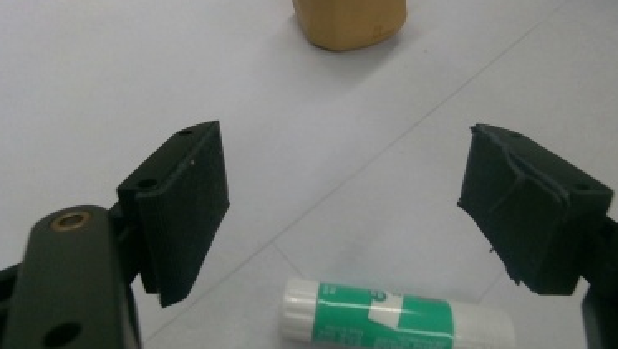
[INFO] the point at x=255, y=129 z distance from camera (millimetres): 227
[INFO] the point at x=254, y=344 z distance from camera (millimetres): 163
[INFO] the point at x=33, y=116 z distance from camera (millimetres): 231
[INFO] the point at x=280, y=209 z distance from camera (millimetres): 199
